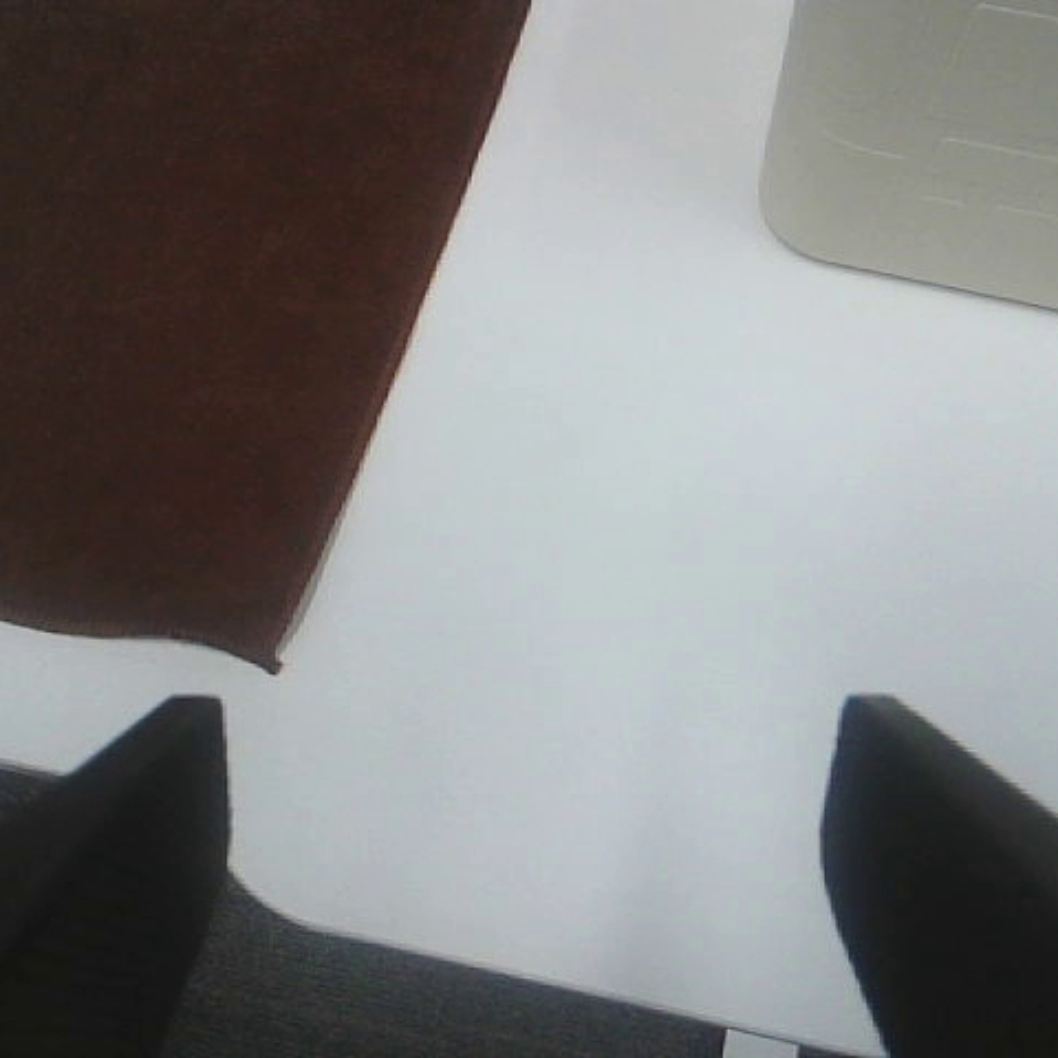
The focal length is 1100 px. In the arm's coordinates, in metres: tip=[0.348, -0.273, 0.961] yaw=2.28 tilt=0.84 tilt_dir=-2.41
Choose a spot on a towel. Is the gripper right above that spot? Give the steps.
Towel: pixel (109, 311)
Spot straight below the gripper: (529, 953)
Error right in the picture ≈ -0.153 m
Error up in the picture ≈ 0.220 m
Picture right, in the arm's axes = (cos(yaw), sin(yaw)) = (cos(2.28), sin(2.28)) = (-0.651, 0.759)
Picture up, in the arm's axes = (-sin(yaw), cos(yaw)) = (-0.759, -0.651)
Move = error right × picture right + error up × picture up = -0.153 × (-0.651, 0.759) + 0.220 × (-0.759, -0.651) = (-0.067, -0.259) m
Target = tip + move = (0.348, -0.273) + (-0.067, -0.259) = (0.281, -0.532) m
Length of the move = √((-0.067)² + (-0.259)²) = 0.268 m
Lined up (within 0.02 m)? 0.268 ≥ 0.02, so no
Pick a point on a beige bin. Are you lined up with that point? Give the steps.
Beige bin: pixel (1012, 157)
Spot straight below the gripper: (529, 953)
Error right in the picture ≈ 0.151 m
Error up in the picture ≈ 0.220 m
Picture right, in the arm's axes = (cos(yaw), sin(yaw)) = (cos(2.28), sin(2.28)) = (-0.651, 0.759)
Picture up, in the arm's axes = (-sin(yaw), cos(yaw)) = (-0.759, -0.651)
Move = error right × picture right + error up × picture up = 0.151 × (-0.651, 0.759) + 0.220 × (-0.759, -0.651) = (-0.265, -0.029) m
Target = tip + move = (0.348, -0.273) + (-0.265, -0.029) = (0.083, -0.302) m
Length of the move = √((-0.265)² + (-0.029)²) = 0.267 m
Lined up (within 0.02 m)? 0.267 ≥ 0.02, so no
